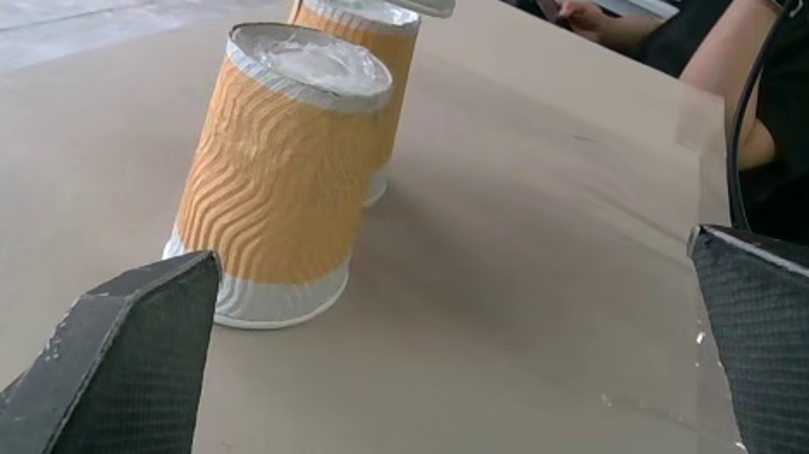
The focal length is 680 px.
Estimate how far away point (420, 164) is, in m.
0.360
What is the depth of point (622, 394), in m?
0.255
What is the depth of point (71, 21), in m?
0.373
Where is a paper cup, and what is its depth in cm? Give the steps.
Pixel: (284, 155)
Endpoints: (238, 325), (325, 35)
Span in the image = √((325 - 238)² + (325 - 35)²) = 303 px
Actual span ≈ 10.1 cm
Distance from the camera = focal length × actual span / span in the image = 680 × 10.1 / 303 = 22.7 cm
